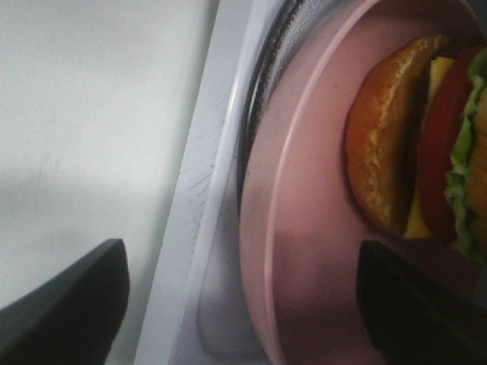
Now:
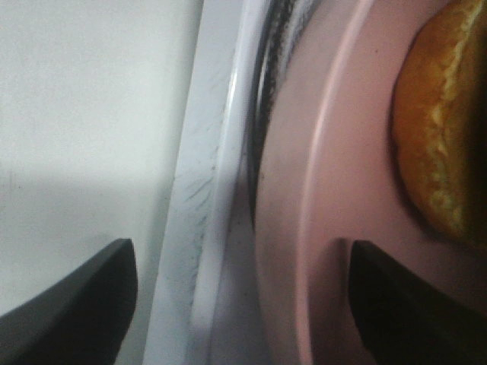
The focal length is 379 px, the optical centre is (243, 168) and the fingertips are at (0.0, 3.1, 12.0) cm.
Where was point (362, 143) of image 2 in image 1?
[321, 154]
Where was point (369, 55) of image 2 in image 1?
[330, 89]
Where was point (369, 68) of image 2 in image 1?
[329, 100]
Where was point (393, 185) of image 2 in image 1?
[344, 187]
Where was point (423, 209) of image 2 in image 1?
[363, 206]
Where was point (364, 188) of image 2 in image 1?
[320, 188]
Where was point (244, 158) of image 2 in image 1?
[235, 161]
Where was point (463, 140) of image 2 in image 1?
[391, 157]
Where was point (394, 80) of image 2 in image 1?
[348, 109]
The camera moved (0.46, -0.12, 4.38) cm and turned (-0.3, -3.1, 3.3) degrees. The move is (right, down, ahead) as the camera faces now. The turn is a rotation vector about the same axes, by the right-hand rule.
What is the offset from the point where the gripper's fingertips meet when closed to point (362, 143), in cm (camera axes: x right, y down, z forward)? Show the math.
In image 1: (321, 154)
Lens distortion: small
Without the rotation = (321, 154) rotated by (0.3, 3.1, -3.3) degrees = (342, 147)
Disparity in x = 342 − 362 = -20 px
Pixels from centre = 342 − 243 = 99 px
Depth = (focal length × move right − pixels from centre × move ahead) / disparity = (379 × 0.46 − 99 × 4.38) / (-20) = (174.34 − 433.62) / (-20) = -259.28 / (-20) = 13.0 cm
Right of the camera = (x − centre x) × depth / focal length = (362 − 243) × 13.0 / 379 = 4.1 cm
Down from the camera = (y − centre y) × depth / focal length = (143 − 168) × 13.0 / 379 = -0.9 cm
Offset = (right, down, depth) − fingertips = (4.1, -0.9, 13.0) − (0.0, 3.1, 12.0) = (4.1, -4.0, 1.0) cm
If I closed now, would that point be between the fingertips? no
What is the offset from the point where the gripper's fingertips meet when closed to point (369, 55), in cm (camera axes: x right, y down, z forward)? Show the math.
In image 1: (330, 89)
Lens distortion: small
Without the rotation = (330, 89) rotated by (0.3, 3.1, -3.3) degrees = (347, 80)
Disparity in y = 80 − 55 = 25 px
Pixels from centre = 80 − 168 = -88 px
Depth = (focal length × move down − pixels from centre × move ahead) / disparity = (379 × (-0.12) − (-88) × 4.38) / 25 = (-45.48 − (-385.44)) / 25 = 339.96 / 25 = 13.6 cm
Right of the camera = (x − centre x) × depth / focal length = (369 − 243) × 13.6 / 379 = 4.5 cm
Down from the camera = (y − centre y) × depth / focal length = (55 − 168) × 13.6 / 379 = -4.1 cm
Offset = (right, down, depth) − fingertips = (4.5, -4.1, 13.6) − (0.0, 3.1, 12.0) = (4.5, -7.2, 1.6) cm
If I closed now, would that point be between the fingertips? no
